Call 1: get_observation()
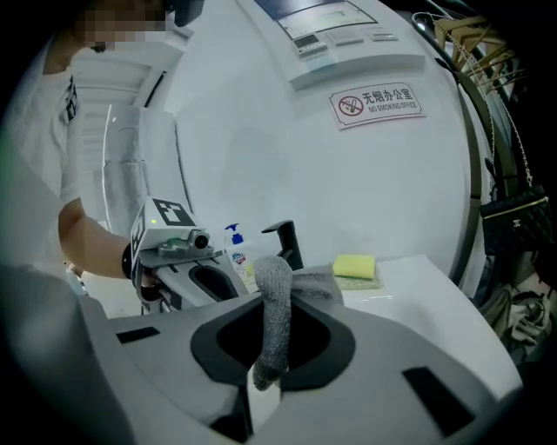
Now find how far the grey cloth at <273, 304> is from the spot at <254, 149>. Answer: about 43.3 cm
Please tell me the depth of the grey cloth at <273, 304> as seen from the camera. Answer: about 8.5 cm
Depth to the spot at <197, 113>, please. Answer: about 44.4 cm
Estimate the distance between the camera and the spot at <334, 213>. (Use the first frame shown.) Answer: about 33.8 cm
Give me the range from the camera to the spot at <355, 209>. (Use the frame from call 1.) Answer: about 31.4 cm
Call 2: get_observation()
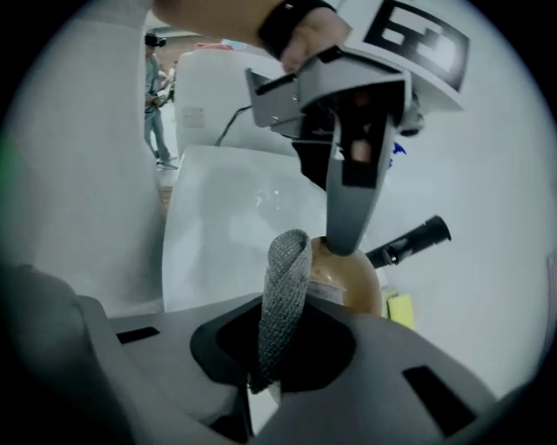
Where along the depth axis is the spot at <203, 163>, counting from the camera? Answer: about 24.5 cm
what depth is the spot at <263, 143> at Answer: about 36.1 cm
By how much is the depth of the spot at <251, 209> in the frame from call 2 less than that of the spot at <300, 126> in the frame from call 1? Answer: 7.0 cm
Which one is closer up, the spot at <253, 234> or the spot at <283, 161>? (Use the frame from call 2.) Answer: the spot at <253, 234>
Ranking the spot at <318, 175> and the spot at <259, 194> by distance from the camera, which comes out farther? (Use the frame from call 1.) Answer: the spot at <259, 194>
